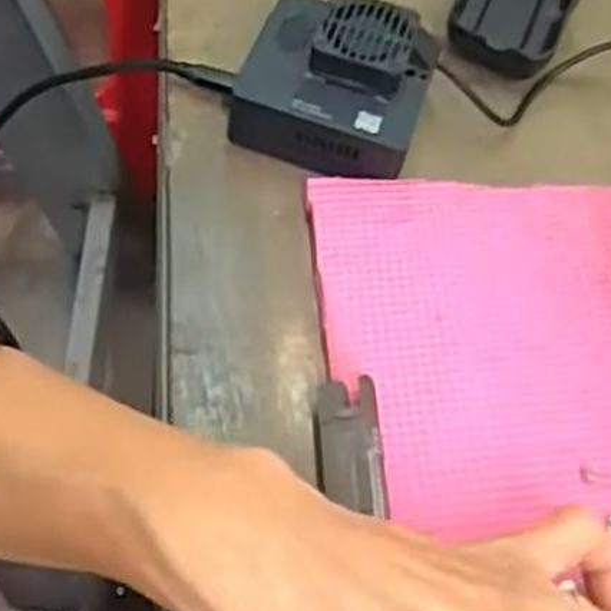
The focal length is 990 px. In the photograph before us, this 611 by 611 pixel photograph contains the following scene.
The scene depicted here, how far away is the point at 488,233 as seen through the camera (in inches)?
16.09

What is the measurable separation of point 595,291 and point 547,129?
9.5 centimetres

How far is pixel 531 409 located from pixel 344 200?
107mm

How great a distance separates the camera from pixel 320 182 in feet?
1.34

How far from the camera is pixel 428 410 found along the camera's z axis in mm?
370

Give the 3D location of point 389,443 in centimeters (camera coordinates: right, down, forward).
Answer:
(2.9, 4.8, 36.4)

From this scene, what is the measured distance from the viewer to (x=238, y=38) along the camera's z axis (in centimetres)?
45.4

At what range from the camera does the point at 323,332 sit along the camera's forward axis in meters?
0.38

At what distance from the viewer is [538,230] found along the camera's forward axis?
412mm

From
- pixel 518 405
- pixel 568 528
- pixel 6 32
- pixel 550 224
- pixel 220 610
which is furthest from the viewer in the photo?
pixel 6 32

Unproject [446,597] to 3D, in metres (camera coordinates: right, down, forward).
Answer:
(0.035, 0.071, 0.264)

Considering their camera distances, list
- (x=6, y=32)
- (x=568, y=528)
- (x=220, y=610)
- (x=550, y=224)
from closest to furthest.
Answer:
(x=220, y=610)
(x=568, y=528)
(x=550, y=224)
(x=6, y=32)

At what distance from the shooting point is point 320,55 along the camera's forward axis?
1.332 feet

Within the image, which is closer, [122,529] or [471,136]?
[122,529]

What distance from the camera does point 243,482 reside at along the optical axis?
0.27 meters

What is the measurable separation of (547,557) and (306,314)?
0.13 meters

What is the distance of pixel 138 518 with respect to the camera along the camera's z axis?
0.26m

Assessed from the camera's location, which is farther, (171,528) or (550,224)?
(550,224)

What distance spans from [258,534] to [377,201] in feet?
0.60

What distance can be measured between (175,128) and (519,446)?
0.19m

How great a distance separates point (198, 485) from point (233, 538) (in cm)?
1.8

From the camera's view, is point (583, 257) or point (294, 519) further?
point (583, 257)

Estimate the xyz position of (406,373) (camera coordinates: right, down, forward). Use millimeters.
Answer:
(37, 24, 375)
